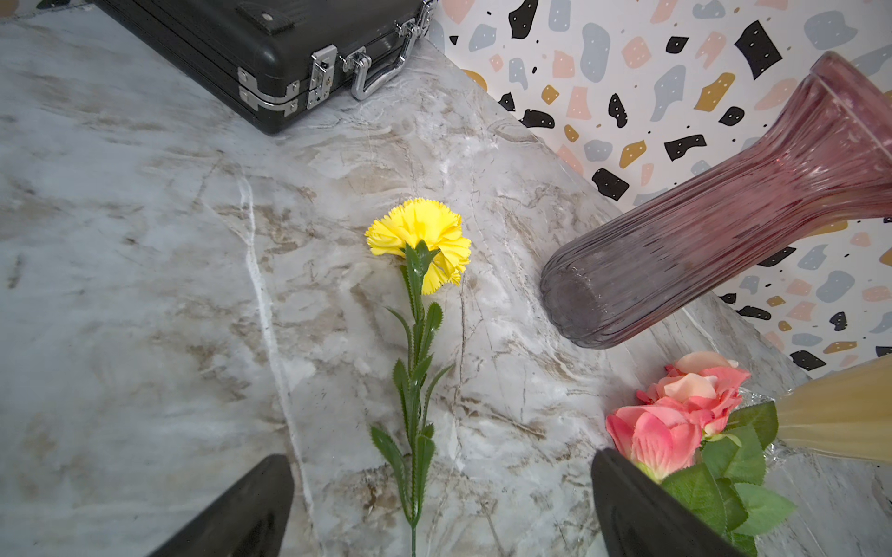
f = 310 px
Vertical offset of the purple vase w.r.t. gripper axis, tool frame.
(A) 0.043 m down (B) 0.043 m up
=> (B)
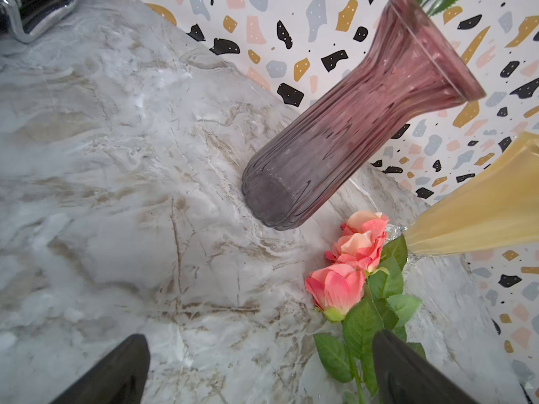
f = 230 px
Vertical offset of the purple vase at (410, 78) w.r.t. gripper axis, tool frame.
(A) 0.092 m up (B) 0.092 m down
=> (A)
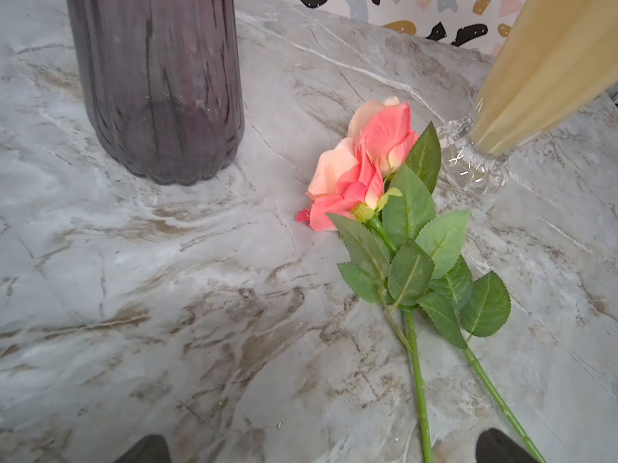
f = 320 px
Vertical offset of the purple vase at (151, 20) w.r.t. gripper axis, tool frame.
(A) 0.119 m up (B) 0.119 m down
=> (A)
